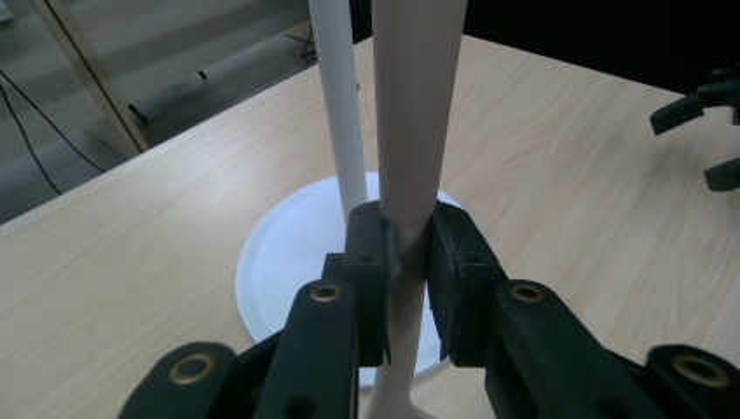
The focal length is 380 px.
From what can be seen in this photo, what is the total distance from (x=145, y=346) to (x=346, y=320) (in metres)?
0.286

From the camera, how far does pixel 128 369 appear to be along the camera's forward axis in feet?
0.886

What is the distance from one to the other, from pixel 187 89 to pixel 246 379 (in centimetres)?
219.5

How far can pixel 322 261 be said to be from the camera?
1.040 ft

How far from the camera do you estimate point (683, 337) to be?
0.269m

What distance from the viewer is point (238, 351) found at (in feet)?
0.903

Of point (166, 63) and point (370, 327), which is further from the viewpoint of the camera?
point (166, 63)

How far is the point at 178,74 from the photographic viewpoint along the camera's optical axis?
1.499 m

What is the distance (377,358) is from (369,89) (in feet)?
1.594

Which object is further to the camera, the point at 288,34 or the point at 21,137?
the point at 288,34

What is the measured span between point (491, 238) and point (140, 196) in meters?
0.356

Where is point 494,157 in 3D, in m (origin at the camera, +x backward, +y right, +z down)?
(-0.409, 0.134, -0.056)

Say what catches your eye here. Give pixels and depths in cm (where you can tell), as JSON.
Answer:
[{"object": "white stand pole", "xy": [339, 96]}, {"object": "wooden table", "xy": [131, 262], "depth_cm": 33.6}, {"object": "pale spoon handle", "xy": [417, 105], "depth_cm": 7.5}]

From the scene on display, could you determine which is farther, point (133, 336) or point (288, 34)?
point (288, 34)

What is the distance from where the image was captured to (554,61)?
0.548m

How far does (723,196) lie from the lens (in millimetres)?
358

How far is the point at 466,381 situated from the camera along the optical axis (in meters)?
0.256

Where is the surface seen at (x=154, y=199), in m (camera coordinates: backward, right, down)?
(-0.391, -0.224, -0.010)
